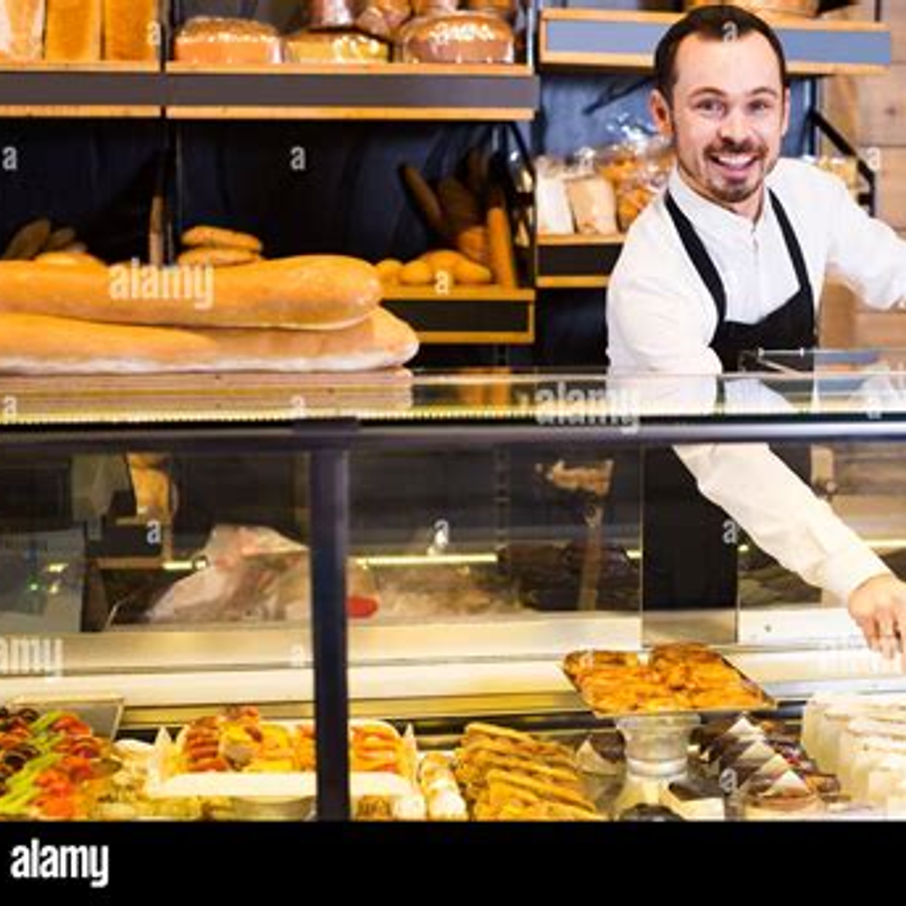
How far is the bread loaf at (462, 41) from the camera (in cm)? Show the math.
Edges: (395, 37), (514, 37)
Actual size ≈ 26.4 cm
Size in pixels = 514 − 395 = 119 px
Focal length ≈ 1630 px
Depth = focal length × actual size / size in pixels = 1630 × 26.4 / 119 = 361.6 cm
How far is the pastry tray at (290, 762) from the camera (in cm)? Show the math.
Edges: (154, 755), (418, 759)
Actual size ≈ 27.9 cm
Size in pixels = √((418 − 154)² + (759 − 755)²) = 264 px
Depth = focal length × actual size / size in pixels = 1630 × 27.9 / 264 = 172.3 cm
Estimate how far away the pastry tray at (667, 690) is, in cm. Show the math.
Edges: (571, 684), (757, 686)
Actual size ≈ 21.4 cm
Size in pixels = √((757 − 571)² + (686 − 684)²) = 186 px
Depth = focal length × actual size / size in pixels = 1630 × 21.4 / 186 = 187.5 cm
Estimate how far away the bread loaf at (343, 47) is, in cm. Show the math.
Edges: (284, 47), (390, 49)
Actual size ≈ 23.4 cm
Size in pixels = √((390 − 284)² + (49 − 47)²) = 106 px
Depth = focal length × actual size / size in pixels = 1630 × 23.4 / 106 = 359.8 cm
